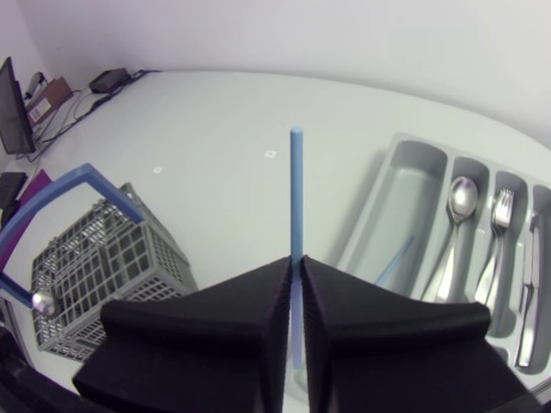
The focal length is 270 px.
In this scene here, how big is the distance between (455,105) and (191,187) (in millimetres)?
557

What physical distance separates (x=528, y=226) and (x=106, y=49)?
1555 mm

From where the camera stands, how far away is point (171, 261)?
0.29 m

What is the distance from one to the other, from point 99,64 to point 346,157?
1443 mm

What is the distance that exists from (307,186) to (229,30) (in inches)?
20.02

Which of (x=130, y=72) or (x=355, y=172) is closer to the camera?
(x=355, y=172)

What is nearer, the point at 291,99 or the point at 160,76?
the point at 291,99

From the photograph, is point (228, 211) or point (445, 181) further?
point (228, 211)

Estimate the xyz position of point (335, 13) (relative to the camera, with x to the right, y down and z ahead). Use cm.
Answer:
(11.5, -39.3, 44.6)

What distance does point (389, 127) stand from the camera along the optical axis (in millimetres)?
446

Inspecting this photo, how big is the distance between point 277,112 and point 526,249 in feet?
1.68

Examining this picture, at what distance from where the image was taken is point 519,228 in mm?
248

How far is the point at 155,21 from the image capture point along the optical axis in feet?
2.26

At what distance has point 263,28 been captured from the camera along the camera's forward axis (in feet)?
1.83

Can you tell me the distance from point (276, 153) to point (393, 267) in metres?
0.27

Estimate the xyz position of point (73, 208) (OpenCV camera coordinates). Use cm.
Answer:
(-48.1, 1.2, 52.0)

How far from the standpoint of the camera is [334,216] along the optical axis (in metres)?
0.37

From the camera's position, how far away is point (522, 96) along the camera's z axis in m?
0.34

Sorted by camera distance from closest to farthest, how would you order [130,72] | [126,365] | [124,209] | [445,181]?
[126,365] < [124,209] < [445,181] < [130,72]

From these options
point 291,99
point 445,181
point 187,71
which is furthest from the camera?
point 187,71

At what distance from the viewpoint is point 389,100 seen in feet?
1.62

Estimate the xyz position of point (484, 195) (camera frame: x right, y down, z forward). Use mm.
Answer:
(271, -11, 281)

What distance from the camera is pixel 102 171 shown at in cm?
57.2
